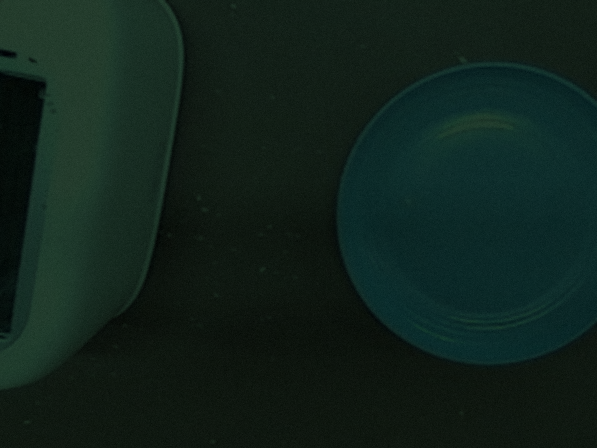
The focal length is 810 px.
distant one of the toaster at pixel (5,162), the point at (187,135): point at (187,135)
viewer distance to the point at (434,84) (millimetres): 511
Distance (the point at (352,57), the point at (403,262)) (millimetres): 141
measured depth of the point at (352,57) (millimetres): 530
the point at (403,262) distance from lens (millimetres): 544
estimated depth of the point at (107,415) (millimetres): 581
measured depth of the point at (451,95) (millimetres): 518
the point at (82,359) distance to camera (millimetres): 575
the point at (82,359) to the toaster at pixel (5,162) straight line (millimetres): 203
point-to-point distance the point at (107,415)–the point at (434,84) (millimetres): 320
